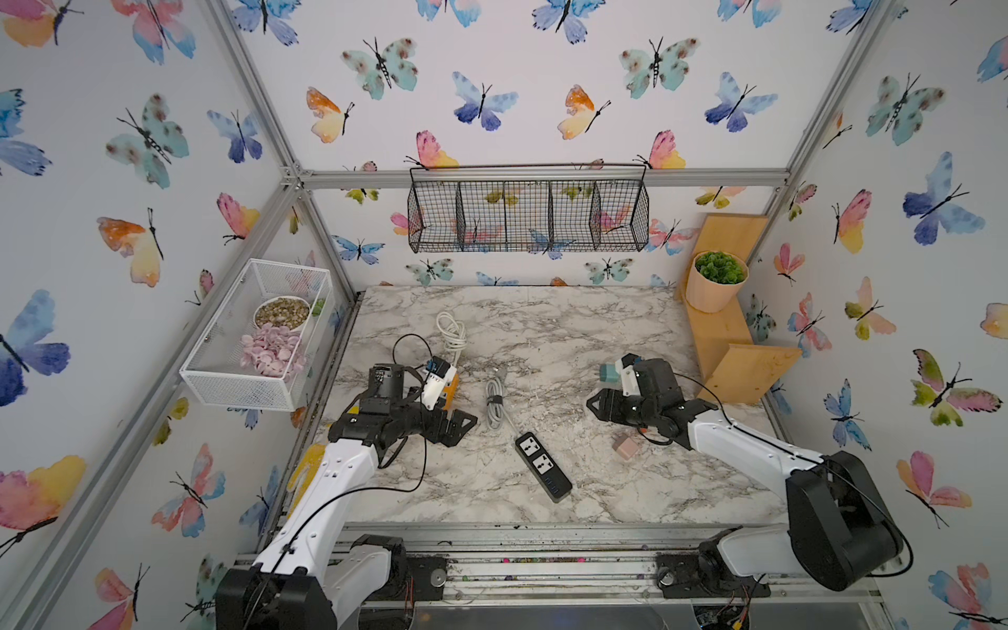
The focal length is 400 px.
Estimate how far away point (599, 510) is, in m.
0.837
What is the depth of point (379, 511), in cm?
83.5
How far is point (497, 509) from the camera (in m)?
0.838
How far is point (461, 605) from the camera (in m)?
0.735
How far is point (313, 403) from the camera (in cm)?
105.1
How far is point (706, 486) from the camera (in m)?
0.864
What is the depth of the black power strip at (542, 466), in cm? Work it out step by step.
Edges: (516, 436), (567, 497)
Real size ≈ 16.9 cm
Apparent size = sqrt((567 - 516)^2 + (497 - 436)^2) = 80 px
Depth = focal length * real size / apparent size = 400 * 16.9 / 80 = 84.5 cm
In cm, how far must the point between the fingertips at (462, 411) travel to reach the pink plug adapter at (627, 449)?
38.7
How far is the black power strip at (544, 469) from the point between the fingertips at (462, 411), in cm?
22.3
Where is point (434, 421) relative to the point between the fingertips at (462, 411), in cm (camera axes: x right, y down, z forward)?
-3.7, -0.1, -9.9
